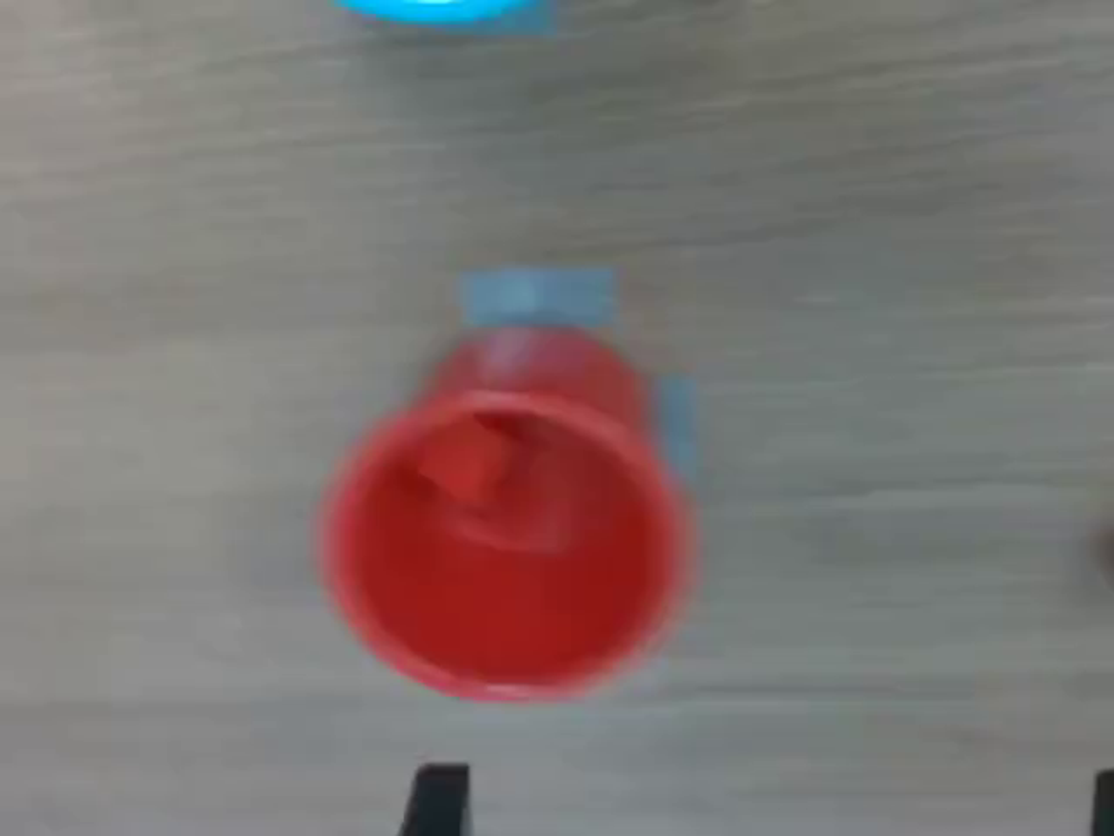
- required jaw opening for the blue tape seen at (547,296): 0.6 in.
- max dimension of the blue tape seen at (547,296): 1.8 in.
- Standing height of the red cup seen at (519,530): 3.0 in.
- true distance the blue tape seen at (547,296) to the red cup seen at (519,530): 3.1 in.
